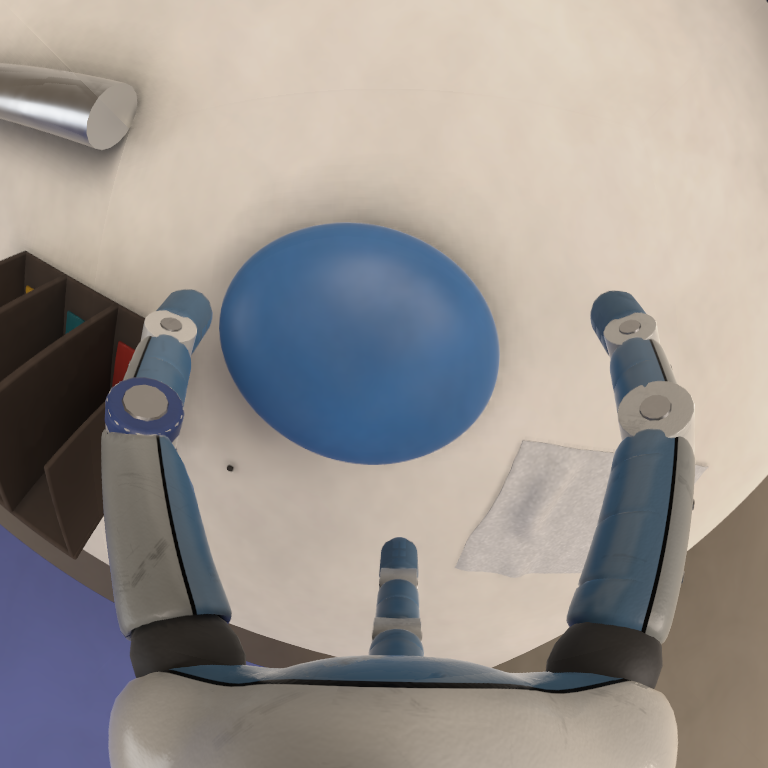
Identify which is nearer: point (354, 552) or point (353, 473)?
point (353, 473)

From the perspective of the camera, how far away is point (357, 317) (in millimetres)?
170

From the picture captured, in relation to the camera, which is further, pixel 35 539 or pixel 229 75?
pixel 35 539

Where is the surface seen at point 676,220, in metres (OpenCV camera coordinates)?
(0.192, -0.107, 0.178)

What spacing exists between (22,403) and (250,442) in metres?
0.177

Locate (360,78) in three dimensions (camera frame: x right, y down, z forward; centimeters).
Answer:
(-1.3, -16.4, 15.5)

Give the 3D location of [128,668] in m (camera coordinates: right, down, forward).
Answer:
(-0.601, 0.669, 0.557)

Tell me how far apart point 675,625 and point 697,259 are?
1.780m

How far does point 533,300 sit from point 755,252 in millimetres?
205

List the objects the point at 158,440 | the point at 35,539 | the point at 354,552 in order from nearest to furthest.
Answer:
the point at 158,440 < the point at 354,552 < the point at 35,539

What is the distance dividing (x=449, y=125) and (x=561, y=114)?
2.61 inches

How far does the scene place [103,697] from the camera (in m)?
0.462

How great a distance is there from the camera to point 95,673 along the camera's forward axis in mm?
495

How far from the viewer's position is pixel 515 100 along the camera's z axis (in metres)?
0.156

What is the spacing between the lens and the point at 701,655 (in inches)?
33.35

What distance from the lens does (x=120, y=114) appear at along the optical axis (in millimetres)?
146

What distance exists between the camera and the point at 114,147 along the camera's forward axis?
0.554 feet

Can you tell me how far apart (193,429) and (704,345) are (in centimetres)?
42.1

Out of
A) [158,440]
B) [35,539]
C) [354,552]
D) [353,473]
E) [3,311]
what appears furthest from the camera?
[35,539]

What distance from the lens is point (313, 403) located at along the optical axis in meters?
0.186

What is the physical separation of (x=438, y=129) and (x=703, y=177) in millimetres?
184

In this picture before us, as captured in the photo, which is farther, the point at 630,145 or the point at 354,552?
the point at 354,552

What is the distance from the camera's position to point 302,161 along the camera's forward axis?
181 millimetres
